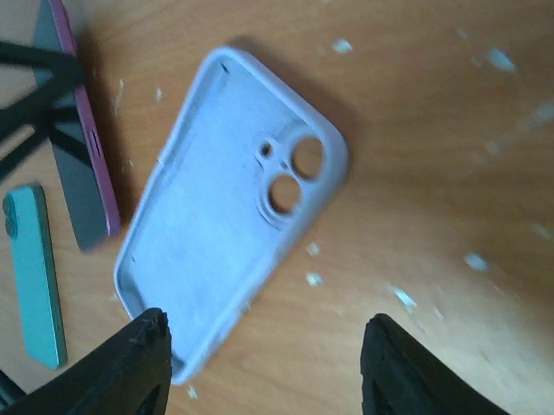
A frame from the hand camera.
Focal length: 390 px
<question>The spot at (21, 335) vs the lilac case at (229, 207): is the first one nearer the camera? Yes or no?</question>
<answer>No.</answer>
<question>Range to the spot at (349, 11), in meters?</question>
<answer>0.127 m from the camera.</answer>
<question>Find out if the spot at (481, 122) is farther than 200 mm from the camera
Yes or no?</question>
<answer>No.</answer>
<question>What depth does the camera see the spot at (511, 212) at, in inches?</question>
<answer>The spot at (511, 212) sits about 4.2 in away.</answer>
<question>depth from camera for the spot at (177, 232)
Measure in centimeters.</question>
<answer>19.3 cm from the camera.</answer>
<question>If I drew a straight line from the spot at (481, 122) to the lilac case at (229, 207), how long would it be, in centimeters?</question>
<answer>10.2 cm or so.</answer>
